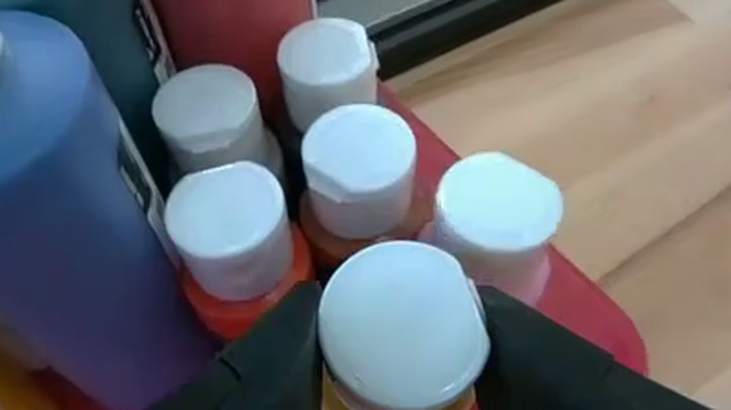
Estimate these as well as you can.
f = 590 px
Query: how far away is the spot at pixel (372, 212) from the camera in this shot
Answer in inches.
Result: 5.4
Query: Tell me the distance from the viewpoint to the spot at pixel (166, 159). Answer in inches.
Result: 6.2
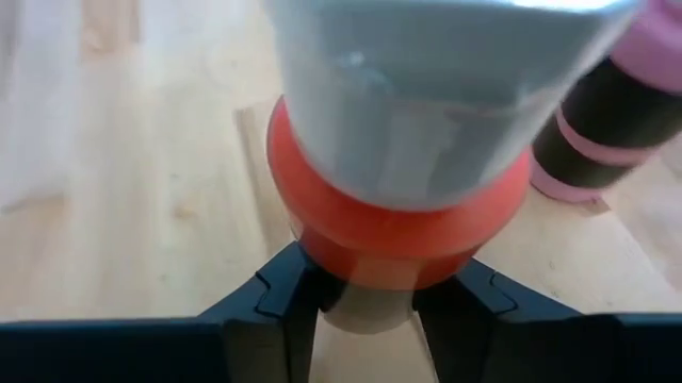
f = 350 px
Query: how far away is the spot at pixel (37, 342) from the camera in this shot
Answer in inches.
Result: 1.4
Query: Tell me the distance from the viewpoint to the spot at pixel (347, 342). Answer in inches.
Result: 4.8
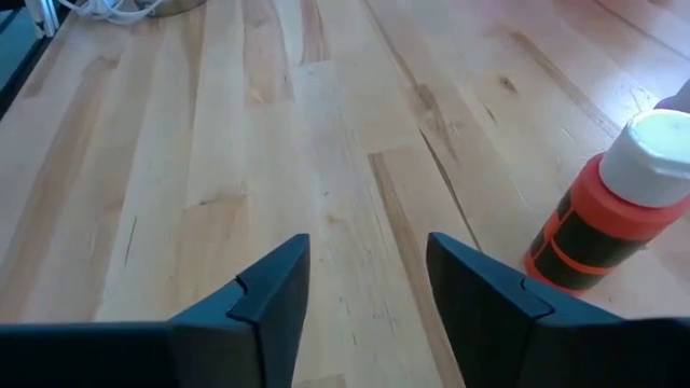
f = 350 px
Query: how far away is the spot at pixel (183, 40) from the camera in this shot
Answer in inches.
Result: 15.1
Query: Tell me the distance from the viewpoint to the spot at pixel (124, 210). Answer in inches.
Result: 9.6
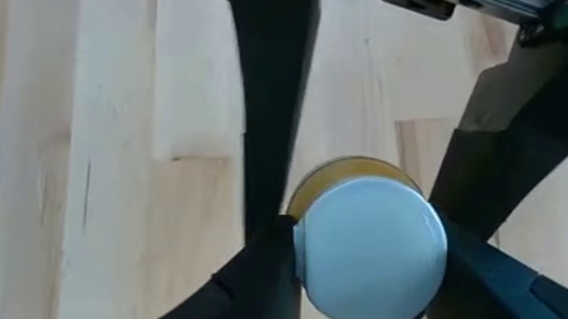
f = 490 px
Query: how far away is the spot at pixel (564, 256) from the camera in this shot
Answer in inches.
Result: 9.1
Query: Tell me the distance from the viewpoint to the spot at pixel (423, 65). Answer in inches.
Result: 10.4
